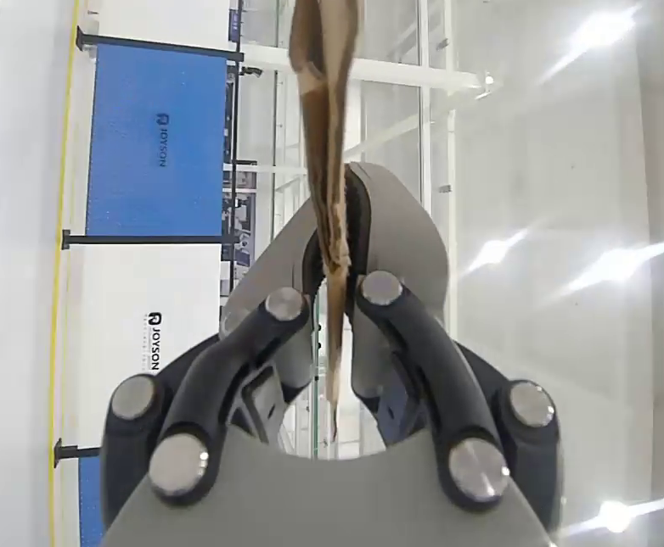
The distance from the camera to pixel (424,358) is 8.2 centimetres.
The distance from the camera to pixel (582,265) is 376.5 centimetres.
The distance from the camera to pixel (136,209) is 295.6 centimetres.
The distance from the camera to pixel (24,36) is 186.0 centimetres.
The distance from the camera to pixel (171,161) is 295.9 centimetres.
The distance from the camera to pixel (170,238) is 304.4 centimetres.
